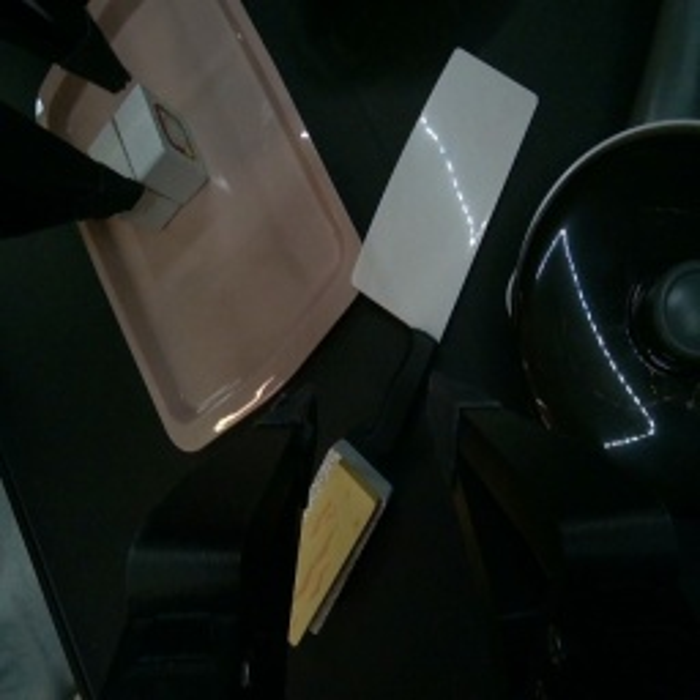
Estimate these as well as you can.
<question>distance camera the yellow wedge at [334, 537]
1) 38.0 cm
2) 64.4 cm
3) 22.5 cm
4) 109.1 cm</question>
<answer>3</answer>
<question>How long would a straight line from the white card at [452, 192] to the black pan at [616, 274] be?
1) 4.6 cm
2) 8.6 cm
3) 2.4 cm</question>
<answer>2</answer>
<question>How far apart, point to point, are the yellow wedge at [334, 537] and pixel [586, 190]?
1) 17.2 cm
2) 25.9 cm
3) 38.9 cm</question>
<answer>1</answer>
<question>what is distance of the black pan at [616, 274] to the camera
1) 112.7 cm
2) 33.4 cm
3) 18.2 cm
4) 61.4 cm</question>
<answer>3</answer>
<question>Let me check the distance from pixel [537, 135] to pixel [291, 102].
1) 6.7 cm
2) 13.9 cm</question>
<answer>2</answer>
